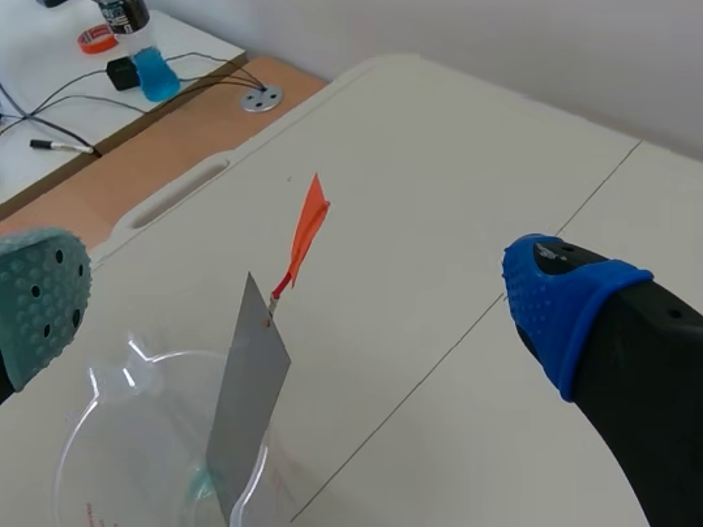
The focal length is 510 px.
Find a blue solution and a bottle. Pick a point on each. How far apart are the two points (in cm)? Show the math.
Blue solution: at (158, 80), depth ~ 95.1 cm
Bottle: at (123, 7), depth ~ 82.3 cm
Gap across the image ~ 8.1 cm
Depth gap = 95.1 - 82.3 = 12.8 cm
Total distance = sqrt(gap across the image**2 + depth gap**2) = sqrt(8.1**2 + 12.8**2) = 15.1 cm
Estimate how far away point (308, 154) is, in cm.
45.6
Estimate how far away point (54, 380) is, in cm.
34.5
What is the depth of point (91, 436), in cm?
23.3
